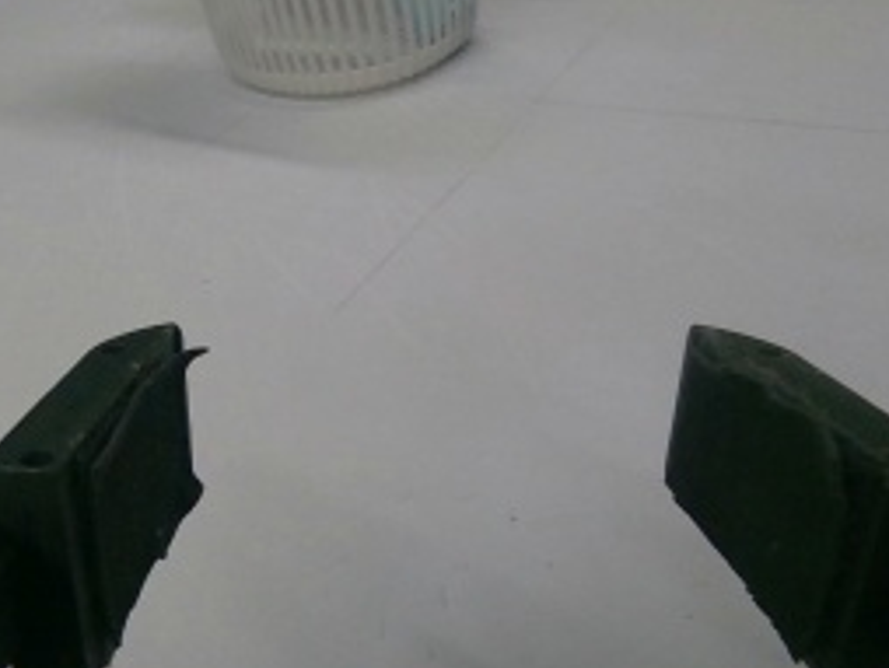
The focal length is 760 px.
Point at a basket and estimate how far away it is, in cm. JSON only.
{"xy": [330, 8], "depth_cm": 29.4}
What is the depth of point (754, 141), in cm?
23.9
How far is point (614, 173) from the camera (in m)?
0.241
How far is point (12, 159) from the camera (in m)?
0.345
